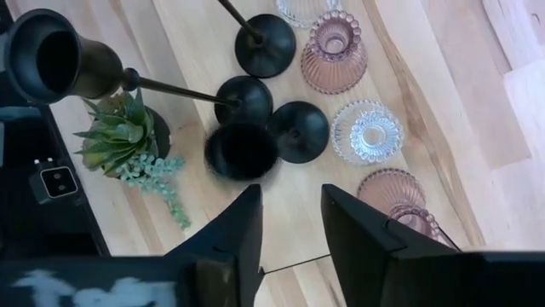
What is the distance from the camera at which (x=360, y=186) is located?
304 millimetres

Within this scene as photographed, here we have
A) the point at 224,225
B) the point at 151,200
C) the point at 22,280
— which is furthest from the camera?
the point at 151,200

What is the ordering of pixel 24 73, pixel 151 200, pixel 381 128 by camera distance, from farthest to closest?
1. pixel 151 200
2. pixel 381 128
3. pixel 24 73

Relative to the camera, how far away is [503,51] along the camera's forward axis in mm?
299

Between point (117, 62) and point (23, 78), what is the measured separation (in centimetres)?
3.2

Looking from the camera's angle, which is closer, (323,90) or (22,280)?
(22,280)

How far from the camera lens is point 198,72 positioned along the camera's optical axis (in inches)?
13.14

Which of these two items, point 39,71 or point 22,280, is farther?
point 39,71

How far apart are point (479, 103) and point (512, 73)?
43 millimetres

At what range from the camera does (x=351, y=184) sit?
307 millimetres

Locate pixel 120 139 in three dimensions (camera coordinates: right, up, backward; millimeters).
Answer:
(-166, 16, -306)

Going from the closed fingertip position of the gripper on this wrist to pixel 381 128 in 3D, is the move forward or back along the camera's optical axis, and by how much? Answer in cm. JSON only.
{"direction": "forward", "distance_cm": 10.4}

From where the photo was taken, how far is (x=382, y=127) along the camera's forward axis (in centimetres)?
21.3

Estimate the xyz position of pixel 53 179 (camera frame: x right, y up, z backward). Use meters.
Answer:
(-0.318, -0.037, -0.403)

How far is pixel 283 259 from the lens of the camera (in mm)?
333

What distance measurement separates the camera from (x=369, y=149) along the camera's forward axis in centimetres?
21.7

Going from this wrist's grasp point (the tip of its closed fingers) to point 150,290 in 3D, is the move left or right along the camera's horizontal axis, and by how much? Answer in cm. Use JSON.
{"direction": "left", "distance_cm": 2.5}

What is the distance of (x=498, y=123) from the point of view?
307 millimetres

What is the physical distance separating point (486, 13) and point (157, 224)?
49.7 centimetres

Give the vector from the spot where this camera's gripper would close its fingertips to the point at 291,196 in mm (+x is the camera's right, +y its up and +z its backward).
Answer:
(14, -31, -215)

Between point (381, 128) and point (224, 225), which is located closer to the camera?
point (224, 225)

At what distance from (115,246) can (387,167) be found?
41.9cm

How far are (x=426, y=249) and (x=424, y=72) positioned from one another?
317 millimetres

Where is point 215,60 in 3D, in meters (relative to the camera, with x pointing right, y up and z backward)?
(-0.065, 0.110, -0.328)

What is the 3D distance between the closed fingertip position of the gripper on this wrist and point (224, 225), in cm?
4.4

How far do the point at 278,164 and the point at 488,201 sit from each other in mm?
246

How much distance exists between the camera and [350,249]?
7.9 centimetres
